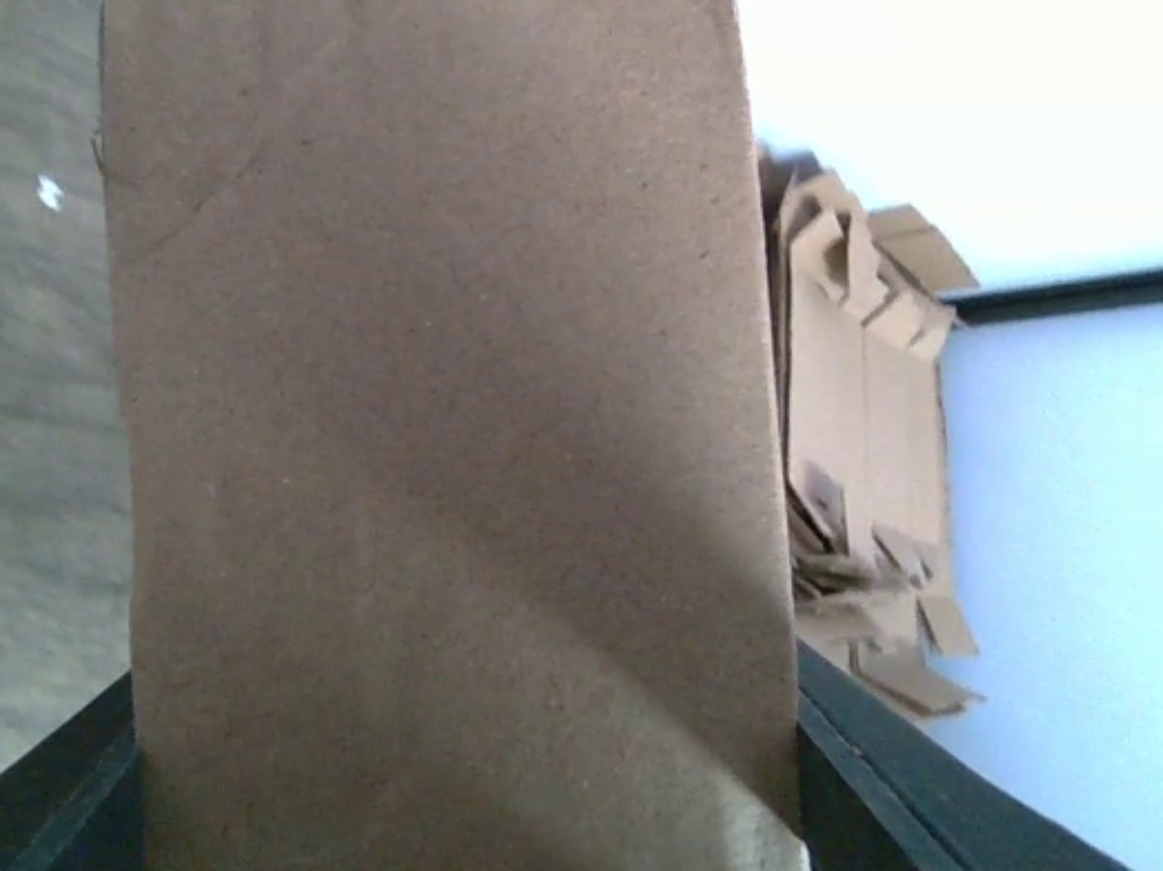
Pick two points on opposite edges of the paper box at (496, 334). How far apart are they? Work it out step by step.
True size: about 5.4 cm
Opposite edges: (119, 357), (765, 318)
Size in the image = sqrt((765 - 119)^2 + (357 - 318)^2) = 647 px
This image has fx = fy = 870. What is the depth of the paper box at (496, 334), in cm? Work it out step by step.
Depth = focal length * true size / size in the image = 870 * 5.4 / 647 = 7.3 cm
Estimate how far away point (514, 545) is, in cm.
7.2
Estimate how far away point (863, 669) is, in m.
0.72
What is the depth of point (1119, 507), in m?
0.84
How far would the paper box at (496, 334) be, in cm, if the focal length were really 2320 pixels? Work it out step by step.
Depth = focal length * true size / size in the image = 2320 * 5.4 / 647 = 19.4 cm
